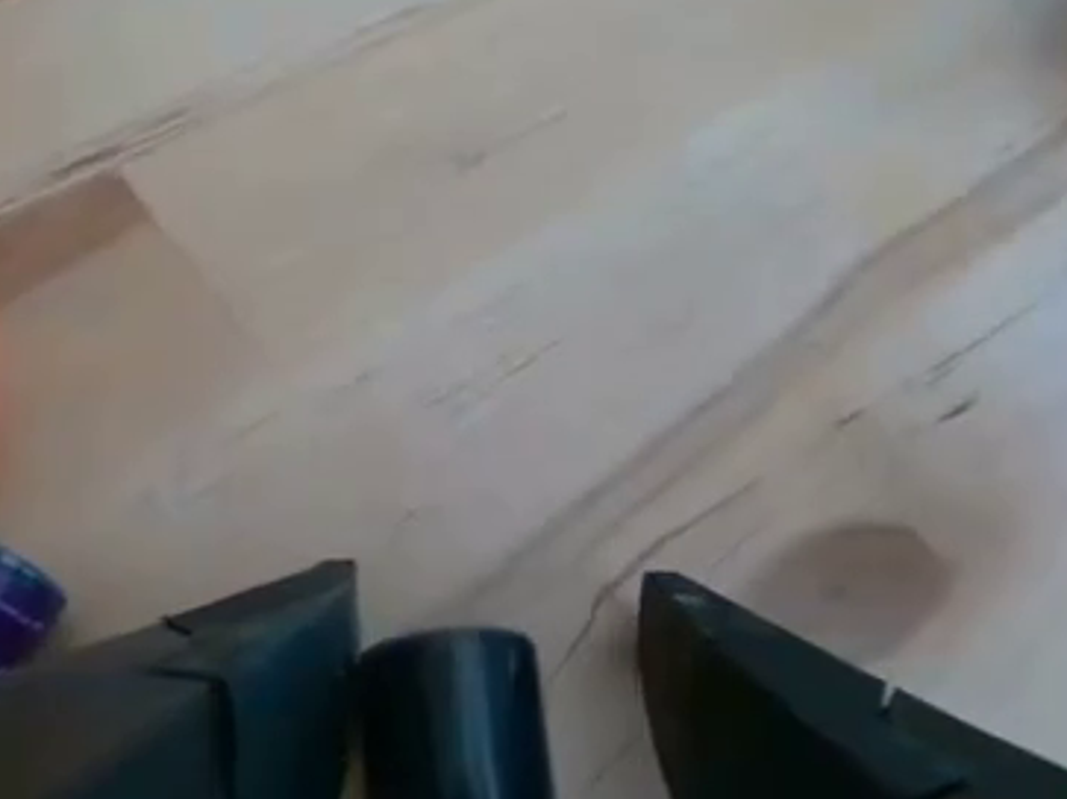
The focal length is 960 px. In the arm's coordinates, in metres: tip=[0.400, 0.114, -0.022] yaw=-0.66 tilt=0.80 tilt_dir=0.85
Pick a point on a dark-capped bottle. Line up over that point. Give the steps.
Dark-capped bottle: pixel (451, 794)
Where the gripper would land: (514, 604)
Offset right in the image ≈ -0.008 m
Offset up in the image ≈ -0.022 m
Image right, in the arm's axes = (cos(yaw), sin(yaw)) = (cos(-0.66), sin(-0.66)) = (0.790, -0.613)
Image up, in the arm's axes = (-sin(yaw), cos(yaw)) = (0.613, 0.790)
Move = offset right * image right + offset up * image up = -0.008 * (0.790, -0.613) + (-0.022) * (0.613, 0.790) = (-0.020, -0.012) m
New position = tip + move = (0.400, 0.114) + (-0.020, -0.012) = (0.380, 0.102) m
Distance to move = sqrt((-0.020)^2 + (-0.012)^2) = 0.023 m
Already lined up (within 0.02 m)? 0.023 >= 0.02, so no
